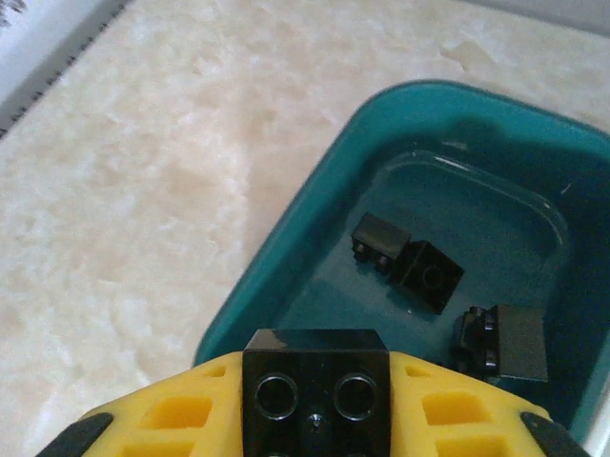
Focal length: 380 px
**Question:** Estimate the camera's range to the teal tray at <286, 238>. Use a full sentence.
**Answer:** Measured from the camera, the teal tray at <286, 238> is 0.216 m away.

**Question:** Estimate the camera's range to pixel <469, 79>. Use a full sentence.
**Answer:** Measured from the camera, pixel <469, 79> is 0.300 m away.

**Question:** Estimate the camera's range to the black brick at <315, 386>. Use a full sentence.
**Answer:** Measured from the camera, the black brick at <315, 386> is 0.077 m away.

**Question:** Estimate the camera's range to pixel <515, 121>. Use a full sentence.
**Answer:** Measured from the camera, pixel <515, 121> is 0.216 m away.

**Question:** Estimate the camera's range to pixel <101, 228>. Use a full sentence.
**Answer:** Measured from the camera, pixel <101, 228> is 0.314 m away.

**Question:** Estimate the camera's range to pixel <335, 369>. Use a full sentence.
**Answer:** Measured from the camera, pixel <335, 369> is 0.077 m away.

